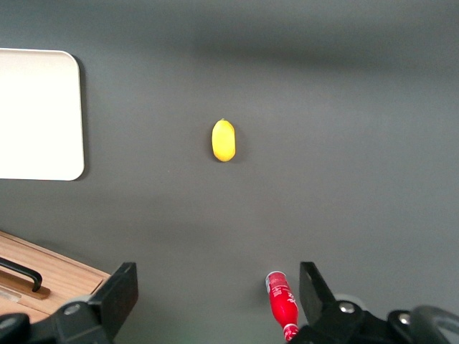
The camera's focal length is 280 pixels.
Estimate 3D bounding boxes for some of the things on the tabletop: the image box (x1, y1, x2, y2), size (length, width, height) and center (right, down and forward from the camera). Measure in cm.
- yellow mango: [212, 119, 236, 162], [8.2, 4.7, 4.4], [-1.2, -6.6, 57.6] cm

